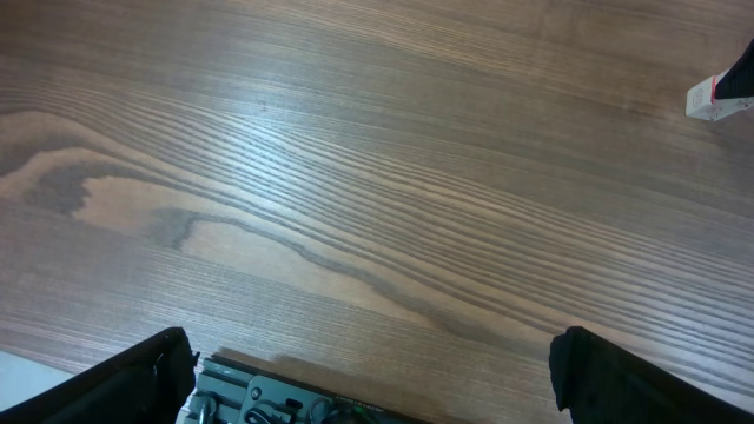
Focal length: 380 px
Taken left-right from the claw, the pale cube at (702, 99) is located 12.2 inches right.
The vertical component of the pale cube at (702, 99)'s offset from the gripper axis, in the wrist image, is 0.4 inches up.
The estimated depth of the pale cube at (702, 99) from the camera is 14.3 inches.
